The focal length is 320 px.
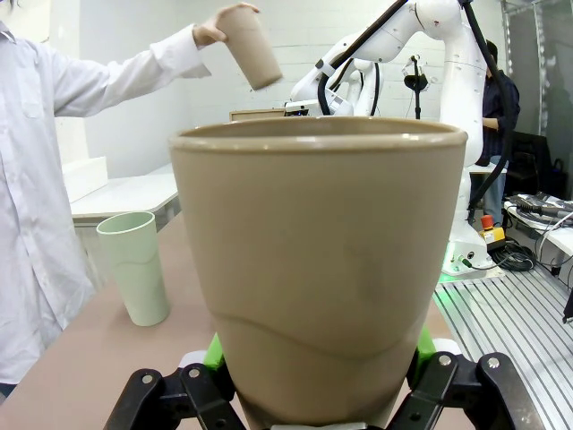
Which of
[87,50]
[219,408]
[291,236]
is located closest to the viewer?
[291,236]

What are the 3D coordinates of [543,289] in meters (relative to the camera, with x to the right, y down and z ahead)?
(0.677, 0.157, 0.685)

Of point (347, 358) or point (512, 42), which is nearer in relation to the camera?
point (347, 358)

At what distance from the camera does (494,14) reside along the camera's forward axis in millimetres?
2693

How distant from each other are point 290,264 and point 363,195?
0.021 meters

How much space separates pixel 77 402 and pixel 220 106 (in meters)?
3.418

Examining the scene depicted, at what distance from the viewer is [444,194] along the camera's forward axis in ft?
0.225

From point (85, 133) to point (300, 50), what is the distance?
2.354 meters

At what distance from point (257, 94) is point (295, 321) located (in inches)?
138.76

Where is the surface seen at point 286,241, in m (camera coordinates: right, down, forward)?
(-0.001, 0.002, 0.066)

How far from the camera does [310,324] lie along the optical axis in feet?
0.249

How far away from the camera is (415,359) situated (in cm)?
10.7

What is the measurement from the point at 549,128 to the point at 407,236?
374.8 centimetres

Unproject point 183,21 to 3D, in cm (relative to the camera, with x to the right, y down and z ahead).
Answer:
(-116.4, -224.1, 283.0)

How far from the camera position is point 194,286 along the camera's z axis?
564mm

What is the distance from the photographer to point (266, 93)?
10.652 ft

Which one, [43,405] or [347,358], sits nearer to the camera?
[347,358]

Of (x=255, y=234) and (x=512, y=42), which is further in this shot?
(x=512, y=42)

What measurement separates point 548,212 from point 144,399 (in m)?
1.206

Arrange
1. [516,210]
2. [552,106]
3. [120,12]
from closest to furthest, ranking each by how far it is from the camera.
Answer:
[516,210] < [120,12] < [552,106]

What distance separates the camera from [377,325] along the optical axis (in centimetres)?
7.8

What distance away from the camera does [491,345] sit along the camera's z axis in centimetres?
54.3

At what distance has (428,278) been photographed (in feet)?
0.263
